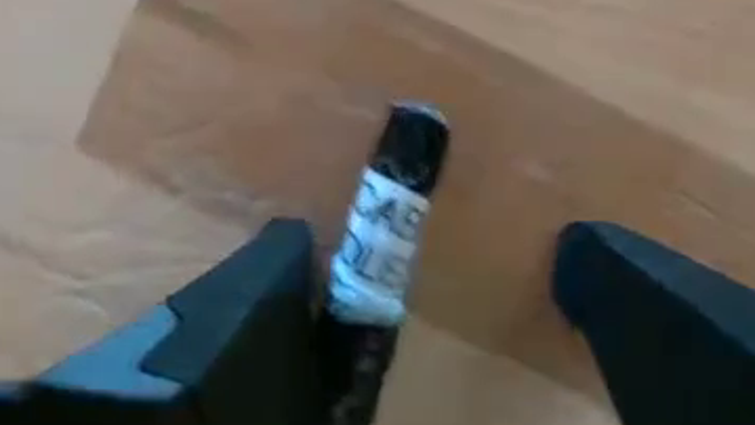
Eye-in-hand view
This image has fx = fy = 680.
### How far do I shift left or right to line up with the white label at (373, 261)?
left: 13 mm

